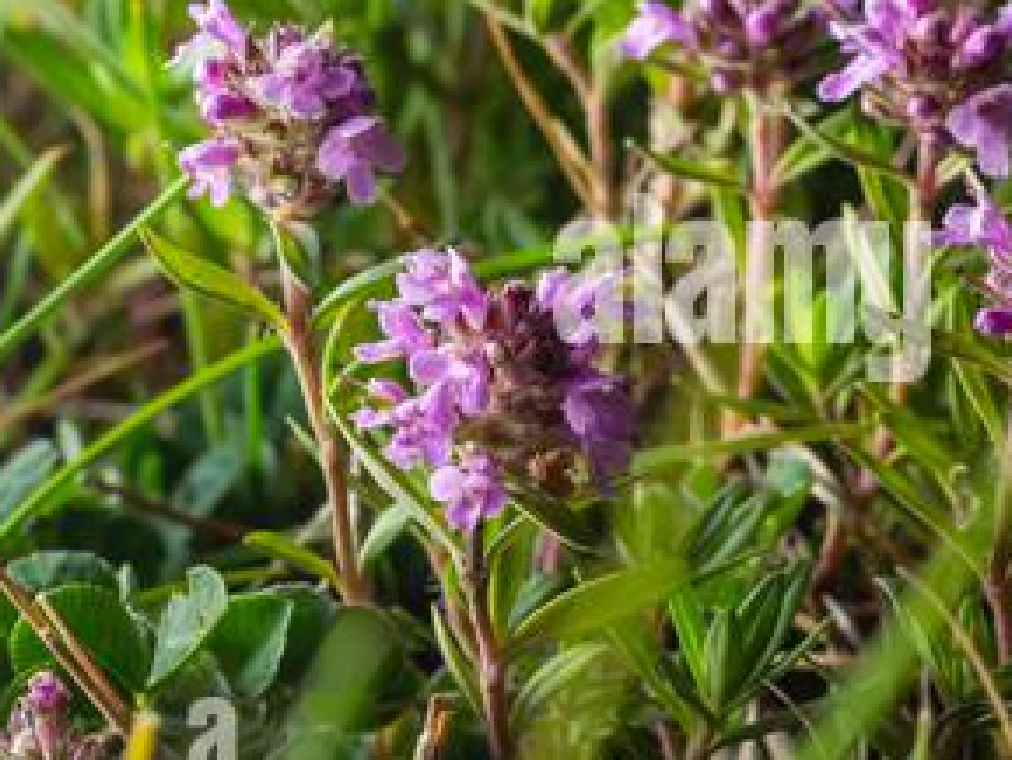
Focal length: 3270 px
The breadth of the green leaf at pixel column 604, row 600 is about 0.3cm.
Side to side, the width of the flowering sprig at pixel column 495, row 387 is about 1.8cm.
The camera is separated from the plant stalk at pixel column 1010, row 502 by 21.2cm.
